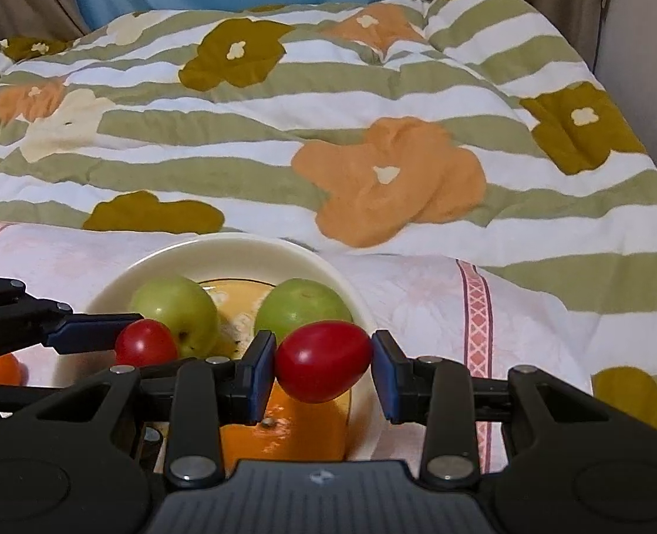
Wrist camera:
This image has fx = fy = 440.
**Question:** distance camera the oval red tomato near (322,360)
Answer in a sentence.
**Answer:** From the lens, the oval red tomato near (322,360) is about 0.128 metres away.

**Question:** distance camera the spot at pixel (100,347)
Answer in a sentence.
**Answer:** From the lens, the spot at pixel (100,347) is about 0.180 metres away.

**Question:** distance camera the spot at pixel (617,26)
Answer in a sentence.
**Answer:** From the lens, the spot at pixel (617,26) is about 0.849 metres away.

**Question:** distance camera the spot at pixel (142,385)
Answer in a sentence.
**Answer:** From the lens, the spot at pixel (142,385) is about 0.093 metres away.

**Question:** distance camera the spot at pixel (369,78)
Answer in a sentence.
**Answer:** From the lens, the spot at pixel (369,78) is about 0.691 metres away.

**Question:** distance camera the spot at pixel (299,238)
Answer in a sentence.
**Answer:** From the lens, the spot at pixel (299,238) is about 0.553 metres away.

